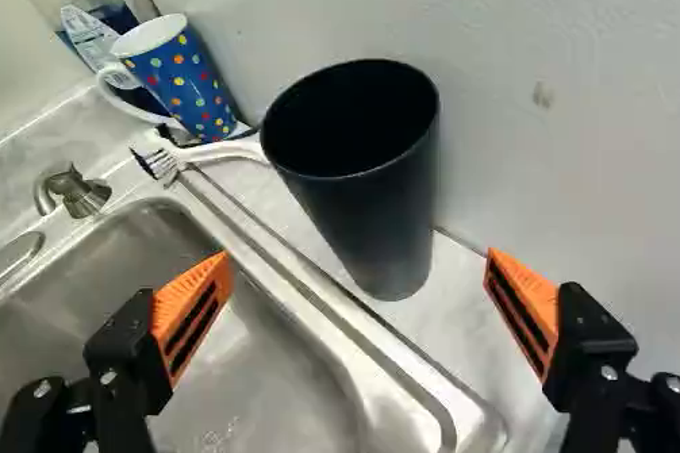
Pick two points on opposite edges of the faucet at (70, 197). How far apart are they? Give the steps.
Physical size ~ 7.6 cm
Endpoints: (39, 177), (95, 213)
Apparent size = sqrt((95 - 39)**2 + (213 - 177)**2) = 67 px
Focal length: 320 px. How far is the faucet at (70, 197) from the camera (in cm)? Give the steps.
Depth = focal length * physical size / apparent size = 320 * 7.6 / 67 = 36.3 cm
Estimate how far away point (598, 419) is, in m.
0.090
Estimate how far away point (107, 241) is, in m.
0.402
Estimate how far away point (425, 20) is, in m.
0.161
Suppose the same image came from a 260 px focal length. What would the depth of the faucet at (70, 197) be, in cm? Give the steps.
Depth = focal length * physical size / apparent size = 260 * 7.6 / 67 = 29.5 cm
